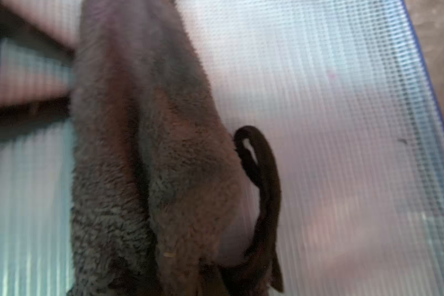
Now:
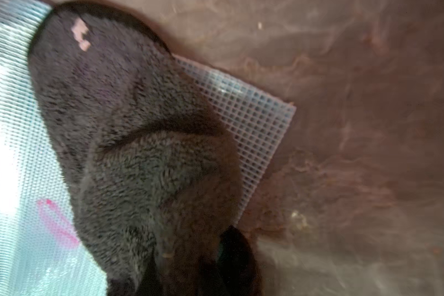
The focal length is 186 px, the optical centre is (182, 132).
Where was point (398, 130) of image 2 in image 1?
out of view
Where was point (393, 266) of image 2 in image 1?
out of view
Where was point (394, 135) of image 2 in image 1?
out of view
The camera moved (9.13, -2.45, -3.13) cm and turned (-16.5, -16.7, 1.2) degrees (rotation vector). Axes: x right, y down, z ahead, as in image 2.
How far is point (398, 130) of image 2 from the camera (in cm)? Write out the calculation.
Match in image 1: out of view, so can't triangulate
Estimated depth ≈ 8.2 cm
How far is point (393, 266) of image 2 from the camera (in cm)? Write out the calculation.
Match in image 1: out of view, so can't triangulate
Estimated depth ≈ 8.8 cm
